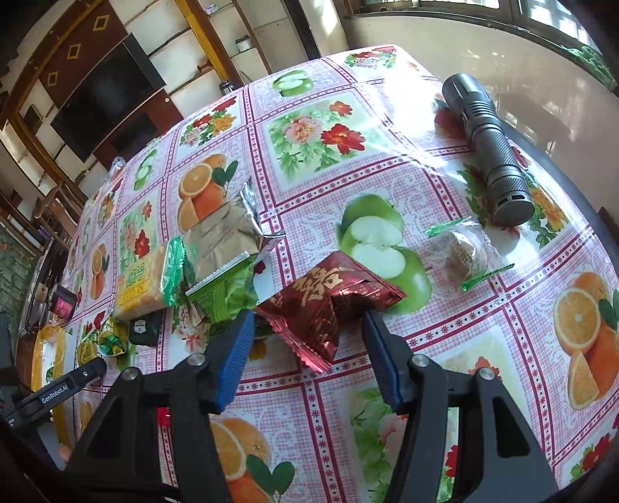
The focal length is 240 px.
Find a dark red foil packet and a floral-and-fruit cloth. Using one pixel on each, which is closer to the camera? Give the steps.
Dark red foil packet: at (327, 299), depth ≈ 10.9 cm
Floral-and-fruit cloth: at (353, 152), depth ≈ 17.5 cm
Depths: 10.9 < 17.5
Answer: dark red foil packet
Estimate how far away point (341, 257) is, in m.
0.12
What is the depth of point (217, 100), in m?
0.30
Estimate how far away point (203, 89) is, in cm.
157.0
